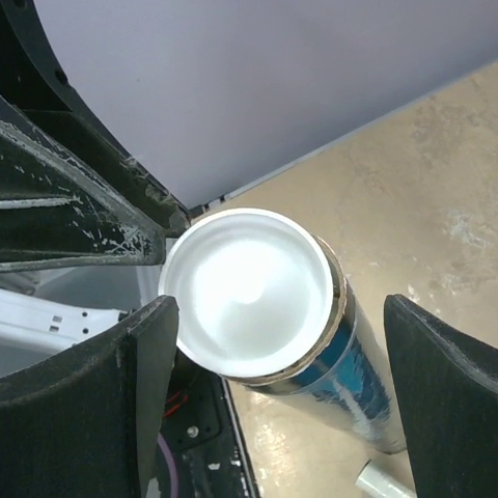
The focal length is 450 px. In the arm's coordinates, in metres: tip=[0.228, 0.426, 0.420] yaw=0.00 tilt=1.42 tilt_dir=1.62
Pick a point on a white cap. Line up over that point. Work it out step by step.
White cap: at (247, 292)
Spot straight below the gripper: (302, 326)
Error right in the image ≈ -0.020 m
Error up in the image ≈ 0.014 m
Image right, in the arm's axes = (cos(yaw), sin(yaw)) = (cos(0.00), sin(0.00)) = (1.000, 0.000)
Image up, in the arm's axes = (-sin(yaw), cos(yaw)) = (0.000, 1.000)
Move = error right × image right + error up × image up = -0.020 × (1.000, 0.000) + 0.014 × (0.000, 1.000) = (-0.020, 0.014) m
New position = tip + move = (0.228, 0.426) + (-0.020, 0.014) = (0.208, 0.440) m
Length of the move = √((-0.020)² + 0.014²) = 0.024 m
Lined up already (within 0.02 m)? 0.024 ≥ 0.02, so no
